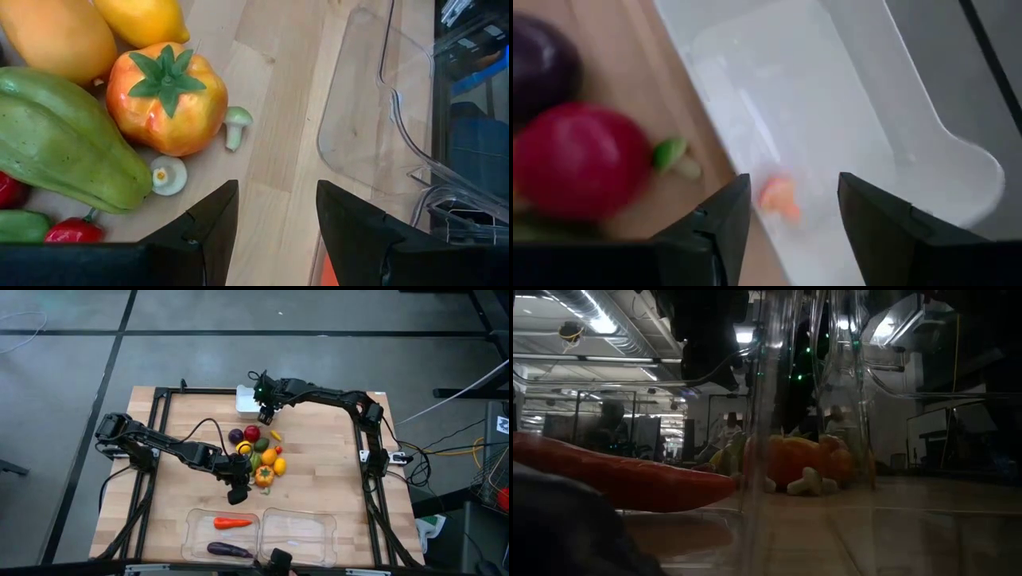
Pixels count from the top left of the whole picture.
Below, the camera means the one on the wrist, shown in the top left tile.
- How far apart are the jaw tips and the orange pepper seen at (166,100)?
- About 4in.
